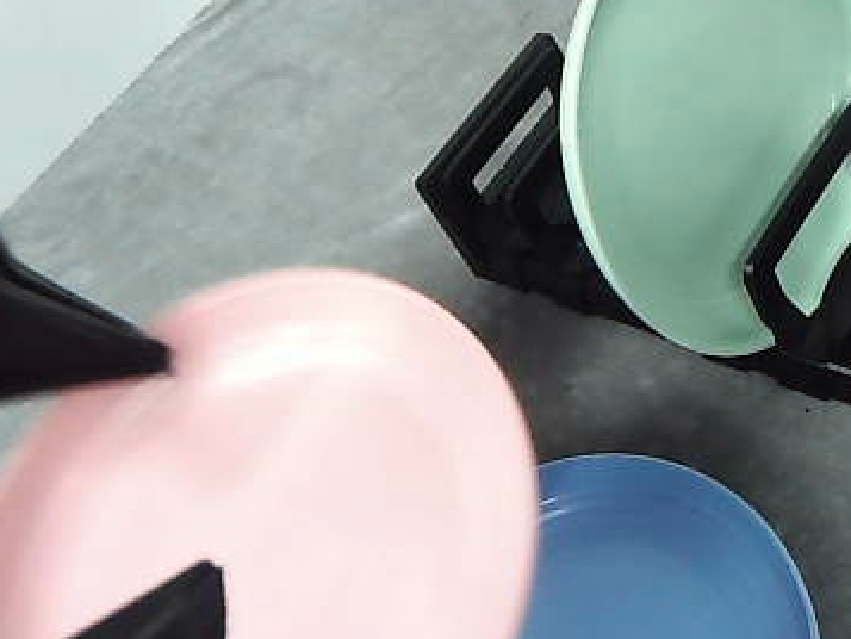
The distance from the camera to the green plate located at (725, 29) is 46.6cm.
For the TCP to aim directly at the green plate located at (725, 29), the required in-plane correction is 7.3cm right and 2.7cm up.
From the end effector fingertips to the pink plate located at (330, 447) it is 26.7cm.
